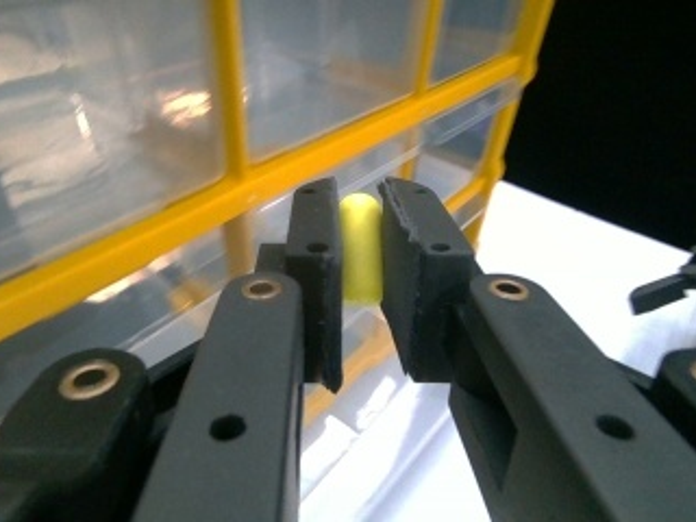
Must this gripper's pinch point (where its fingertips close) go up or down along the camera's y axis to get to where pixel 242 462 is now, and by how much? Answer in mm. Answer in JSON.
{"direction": "down", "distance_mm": 26}

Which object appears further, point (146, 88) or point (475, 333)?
point (146, 88)

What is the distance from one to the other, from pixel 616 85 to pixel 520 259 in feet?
1.59

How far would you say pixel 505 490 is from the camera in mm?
68

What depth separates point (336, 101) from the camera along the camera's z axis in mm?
206

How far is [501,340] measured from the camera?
6.9 cm

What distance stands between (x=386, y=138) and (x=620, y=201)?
2.488 feet

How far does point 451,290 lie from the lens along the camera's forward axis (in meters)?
0.09

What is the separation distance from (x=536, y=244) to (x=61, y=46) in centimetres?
49.7

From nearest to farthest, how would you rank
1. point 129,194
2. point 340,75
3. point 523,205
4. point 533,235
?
1. point 129,194
2. point 340,75
3. point 533,235
4. point 523,205

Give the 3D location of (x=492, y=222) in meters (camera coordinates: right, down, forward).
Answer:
(0.166, -0.044, 0.553)

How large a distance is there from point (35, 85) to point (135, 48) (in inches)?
1.16

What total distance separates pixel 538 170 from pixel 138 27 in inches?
36.10

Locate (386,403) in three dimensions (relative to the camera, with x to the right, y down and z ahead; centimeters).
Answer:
(2.8, 10.6, 35.3)

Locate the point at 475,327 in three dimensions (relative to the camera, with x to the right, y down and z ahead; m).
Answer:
(0.021, 0.011, 0.078)

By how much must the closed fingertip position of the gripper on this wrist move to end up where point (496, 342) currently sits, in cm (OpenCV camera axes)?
(2.2, 1.6, -3.8)

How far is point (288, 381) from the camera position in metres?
0.06

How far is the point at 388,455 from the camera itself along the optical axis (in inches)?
12.64

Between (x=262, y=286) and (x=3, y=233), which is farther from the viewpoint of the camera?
(x=3, y=233)

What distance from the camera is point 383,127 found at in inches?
9.15

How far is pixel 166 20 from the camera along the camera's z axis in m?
0.14

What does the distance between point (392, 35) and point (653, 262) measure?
0.44 m

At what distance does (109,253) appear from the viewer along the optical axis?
142 millimetres

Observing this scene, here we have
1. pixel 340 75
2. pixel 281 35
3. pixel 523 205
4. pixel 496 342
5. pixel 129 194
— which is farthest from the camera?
pixel 523 205

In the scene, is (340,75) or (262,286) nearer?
(262,286)

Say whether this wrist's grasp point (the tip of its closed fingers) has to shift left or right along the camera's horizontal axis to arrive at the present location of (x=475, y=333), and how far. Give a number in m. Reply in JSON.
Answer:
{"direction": "right", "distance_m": 0.021}

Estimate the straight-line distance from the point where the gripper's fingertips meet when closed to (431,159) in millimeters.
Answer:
220
